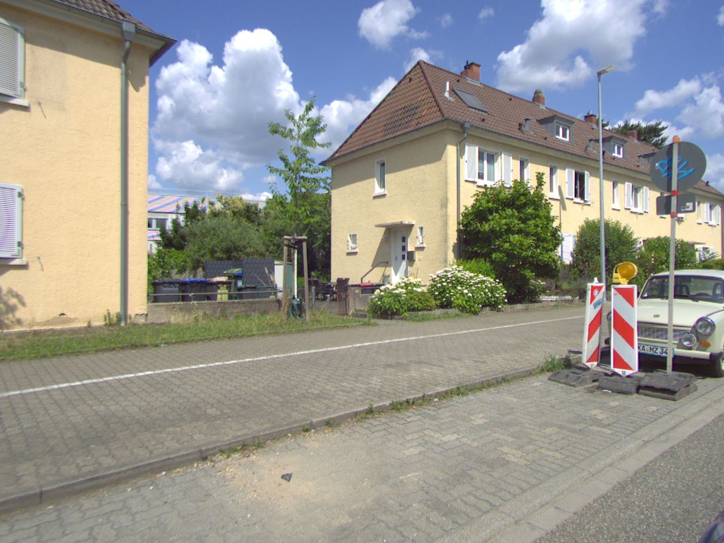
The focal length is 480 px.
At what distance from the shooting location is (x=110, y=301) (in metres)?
10.1

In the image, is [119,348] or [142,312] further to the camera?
[142,312]

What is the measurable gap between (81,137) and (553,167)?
59.8 ft

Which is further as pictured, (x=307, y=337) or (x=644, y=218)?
(x=644, y=218)

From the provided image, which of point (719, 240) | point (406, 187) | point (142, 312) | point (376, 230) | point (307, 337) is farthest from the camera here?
point (719, 240)

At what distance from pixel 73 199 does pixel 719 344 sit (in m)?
11.3

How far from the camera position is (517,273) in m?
15.3

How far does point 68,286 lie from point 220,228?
16109 mm

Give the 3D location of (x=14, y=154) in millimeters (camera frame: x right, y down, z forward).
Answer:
(-6551, -2126, 8996)

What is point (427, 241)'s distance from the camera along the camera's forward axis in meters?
17.6

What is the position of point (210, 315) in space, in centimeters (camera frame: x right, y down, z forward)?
(-361, 100, 1140)

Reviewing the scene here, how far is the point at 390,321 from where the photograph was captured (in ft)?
38.1

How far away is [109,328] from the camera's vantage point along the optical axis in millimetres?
9573

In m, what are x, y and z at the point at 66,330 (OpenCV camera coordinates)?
(-5.64, 1.09, 9.19)

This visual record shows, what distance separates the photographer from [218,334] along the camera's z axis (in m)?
8.70

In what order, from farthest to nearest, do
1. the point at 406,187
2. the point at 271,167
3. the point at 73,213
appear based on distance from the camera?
1. the point at 406,187
2. the point at 271,167
3. the point at 73,213

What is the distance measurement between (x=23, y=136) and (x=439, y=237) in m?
12.3

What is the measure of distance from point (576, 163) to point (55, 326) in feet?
68.1

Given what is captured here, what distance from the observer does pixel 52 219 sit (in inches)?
371

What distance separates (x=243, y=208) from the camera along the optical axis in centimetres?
3735

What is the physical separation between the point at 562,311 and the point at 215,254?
16932 mm

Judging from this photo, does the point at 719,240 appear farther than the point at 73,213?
Yes

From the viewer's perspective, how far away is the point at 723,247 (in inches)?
1284
